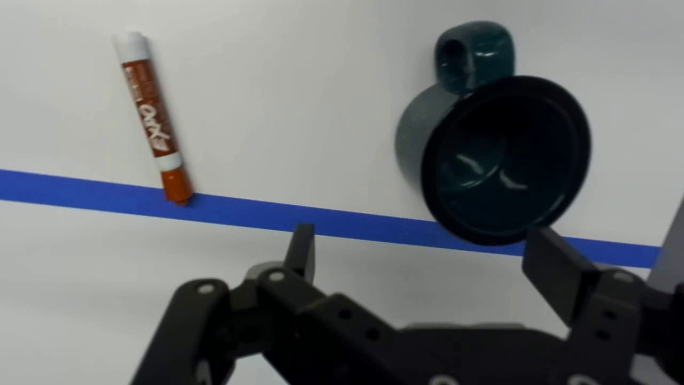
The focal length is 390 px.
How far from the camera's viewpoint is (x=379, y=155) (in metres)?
0.31

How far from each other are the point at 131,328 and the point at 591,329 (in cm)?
34.8

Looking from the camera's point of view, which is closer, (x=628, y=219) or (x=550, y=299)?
(x=550, y=299)

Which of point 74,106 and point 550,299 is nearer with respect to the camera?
point 550,299

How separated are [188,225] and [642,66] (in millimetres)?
376

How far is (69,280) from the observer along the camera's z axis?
31.1cm

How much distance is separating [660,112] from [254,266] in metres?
0.36

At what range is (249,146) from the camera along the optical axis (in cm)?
29.3

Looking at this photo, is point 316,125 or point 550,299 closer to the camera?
point 550,299

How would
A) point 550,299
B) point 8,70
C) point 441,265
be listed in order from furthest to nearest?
point 441,265 > point 8,70 > point 550,299

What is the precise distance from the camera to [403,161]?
0.900 feet

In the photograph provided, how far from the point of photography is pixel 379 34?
0.28 m

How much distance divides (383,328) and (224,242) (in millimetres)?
252

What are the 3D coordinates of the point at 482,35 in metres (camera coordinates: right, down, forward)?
(0.078, -0.089, 0.220)

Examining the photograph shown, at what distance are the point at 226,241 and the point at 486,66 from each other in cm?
22.7

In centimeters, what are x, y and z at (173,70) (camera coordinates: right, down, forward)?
(-11.7, -8.5, 27.0)

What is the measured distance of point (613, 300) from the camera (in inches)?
3.84

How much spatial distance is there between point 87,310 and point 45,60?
0.19 m

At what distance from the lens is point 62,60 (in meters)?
0.26

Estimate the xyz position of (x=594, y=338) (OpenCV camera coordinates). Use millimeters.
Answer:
(53, 31, 83)

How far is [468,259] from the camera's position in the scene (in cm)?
34.7

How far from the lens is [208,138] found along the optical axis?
287 mm

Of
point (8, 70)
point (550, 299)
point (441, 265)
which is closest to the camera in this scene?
point (550, 299)
